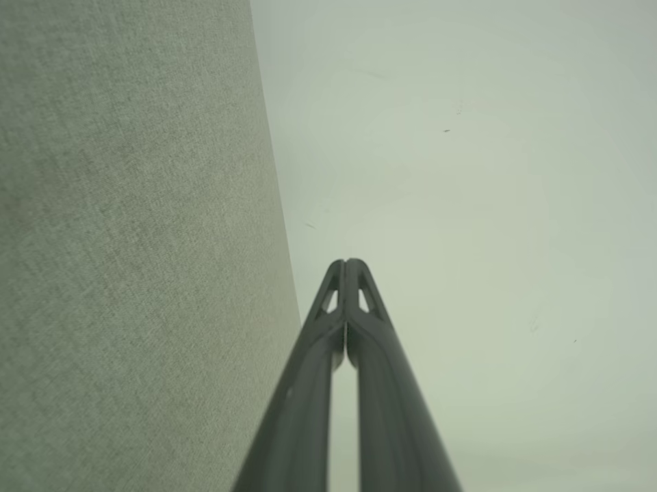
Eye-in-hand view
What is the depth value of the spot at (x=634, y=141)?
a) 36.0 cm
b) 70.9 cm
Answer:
a
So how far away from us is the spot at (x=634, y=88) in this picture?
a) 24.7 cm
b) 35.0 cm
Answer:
b
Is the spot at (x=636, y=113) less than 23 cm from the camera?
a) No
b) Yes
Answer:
a
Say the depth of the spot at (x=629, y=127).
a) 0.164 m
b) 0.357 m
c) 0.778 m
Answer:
b
